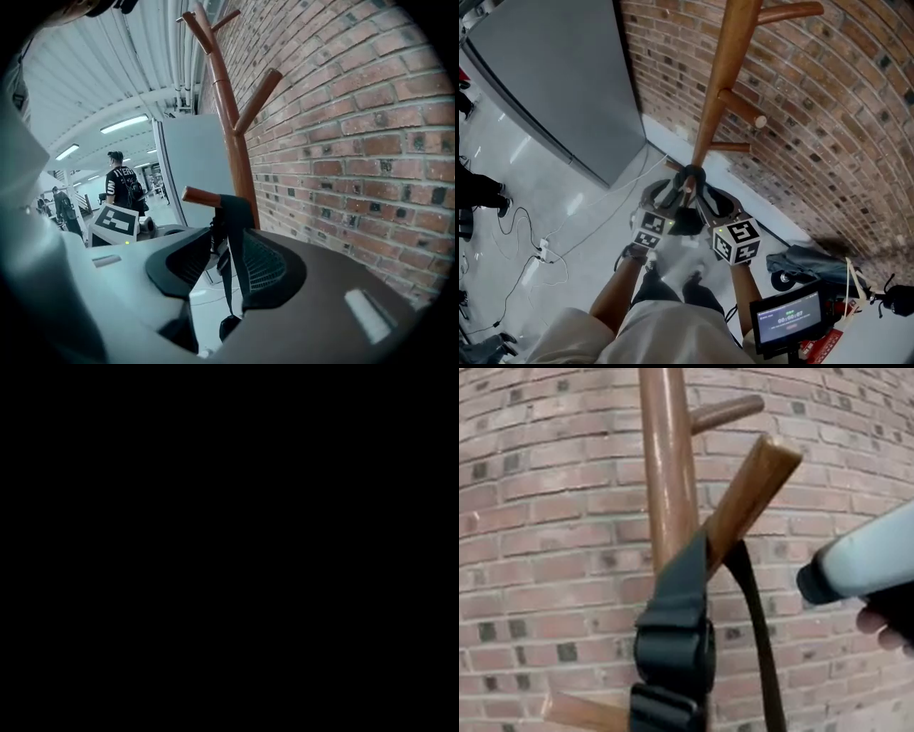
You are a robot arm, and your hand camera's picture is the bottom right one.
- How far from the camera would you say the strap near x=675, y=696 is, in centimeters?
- 10.0 cm
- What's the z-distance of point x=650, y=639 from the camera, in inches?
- 4.2 in
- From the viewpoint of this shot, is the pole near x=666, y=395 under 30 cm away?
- yes
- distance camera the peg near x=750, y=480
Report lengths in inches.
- 4.2 in
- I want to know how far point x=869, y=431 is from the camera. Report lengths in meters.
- 0.622 m
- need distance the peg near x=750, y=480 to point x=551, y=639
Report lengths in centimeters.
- 49.3 cm
